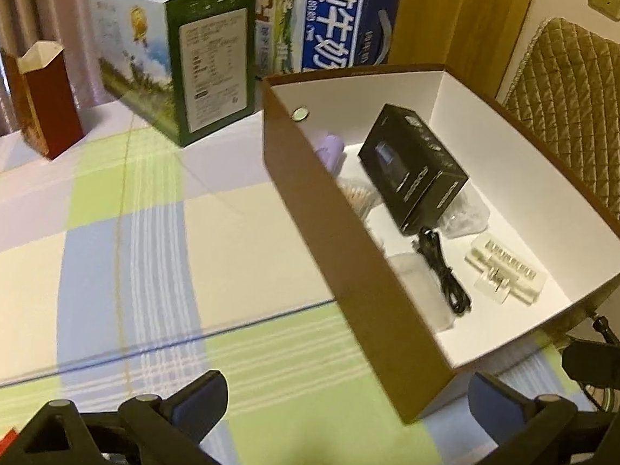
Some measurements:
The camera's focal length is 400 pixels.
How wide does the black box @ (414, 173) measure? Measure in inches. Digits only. 3.4
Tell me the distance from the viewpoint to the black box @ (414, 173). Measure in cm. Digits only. 39.2
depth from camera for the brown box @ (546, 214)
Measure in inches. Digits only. 15.8
